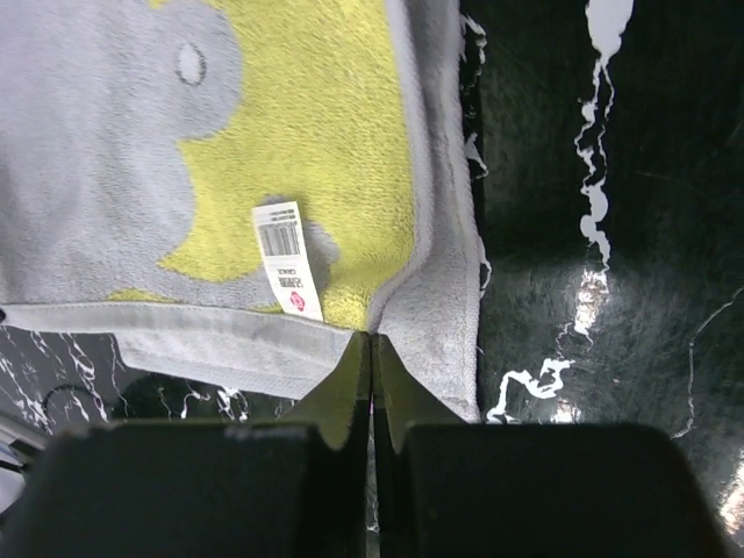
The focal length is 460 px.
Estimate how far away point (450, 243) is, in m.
0.16
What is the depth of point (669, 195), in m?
0.13
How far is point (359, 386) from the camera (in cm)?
9.8
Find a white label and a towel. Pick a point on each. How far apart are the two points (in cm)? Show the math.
White label: pixel (277, 223), depth ≈ 18.1 cm
Towel: pixel (158, 119), depth ≈ 18.6 cm
Difference in the image plane ≈ 6.7 cm
Depth difference = 18.6 − 18.1 = 0.5 cm
Distance = √(difference in the image plane² + depth difference²) = √(6.7² + 0.5²) = 6.7 cm
